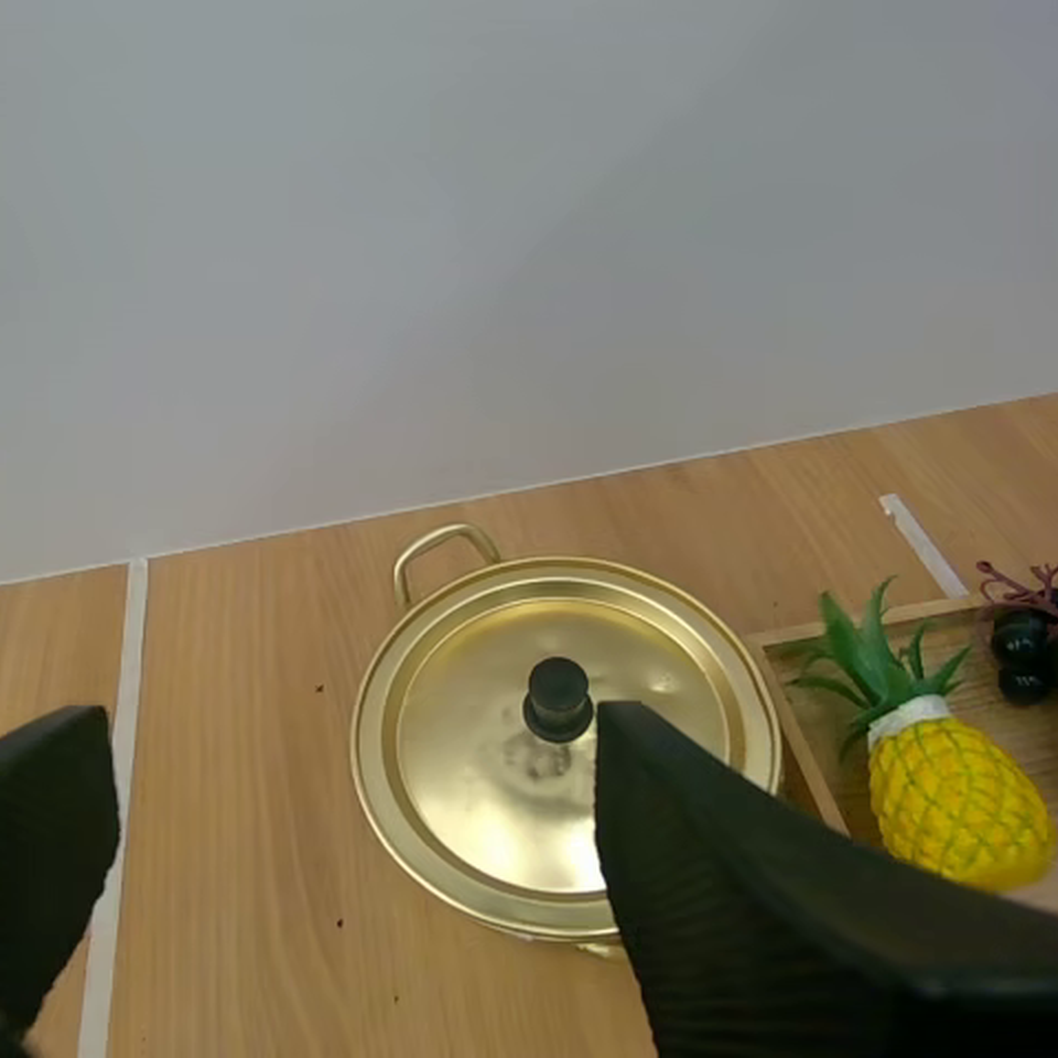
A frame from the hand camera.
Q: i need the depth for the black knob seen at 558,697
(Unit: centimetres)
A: The depth is 32.5cm.
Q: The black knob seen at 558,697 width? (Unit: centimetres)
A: It's about 2.5cm across.
